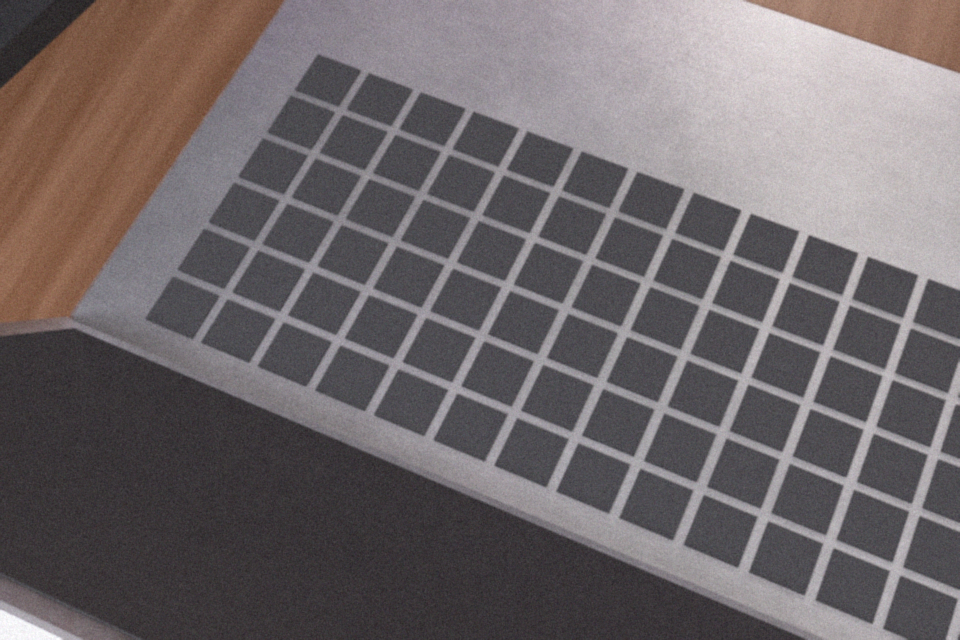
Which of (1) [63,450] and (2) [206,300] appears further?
(2) [206,300]

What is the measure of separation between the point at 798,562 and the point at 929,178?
0.140 meters

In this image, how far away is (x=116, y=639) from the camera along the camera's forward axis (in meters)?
0.232

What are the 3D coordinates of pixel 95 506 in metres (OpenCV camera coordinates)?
(-0.076, 0.037, 0.286)

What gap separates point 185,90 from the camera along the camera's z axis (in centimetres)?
49.0

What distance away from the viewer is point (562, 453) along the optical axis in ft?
1.354

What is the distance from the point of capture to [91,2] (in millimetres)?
508

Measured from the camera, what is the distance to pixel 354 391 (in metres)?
0.421

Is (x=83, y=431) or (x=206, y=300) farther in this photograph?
(x=206, y=300)

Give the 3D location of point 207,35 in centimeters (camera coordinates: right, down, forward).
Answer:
(-9.4, -9.9, 50.2)

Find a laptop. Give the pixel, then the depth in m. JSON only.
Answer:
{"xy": [512, 344], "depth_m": 0.430}

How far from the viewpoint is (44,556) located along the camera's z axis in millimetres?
253

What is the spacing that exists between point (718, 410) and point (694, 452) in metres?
0.015

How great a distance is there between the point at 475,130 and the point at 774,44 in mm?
107

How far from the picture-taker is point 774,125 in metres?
0.470

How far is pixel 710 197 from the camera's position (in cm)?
45.6

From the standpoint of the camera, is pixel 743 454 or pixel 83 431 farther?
pixel 743 454

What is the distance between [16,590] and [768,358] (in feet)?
0.824
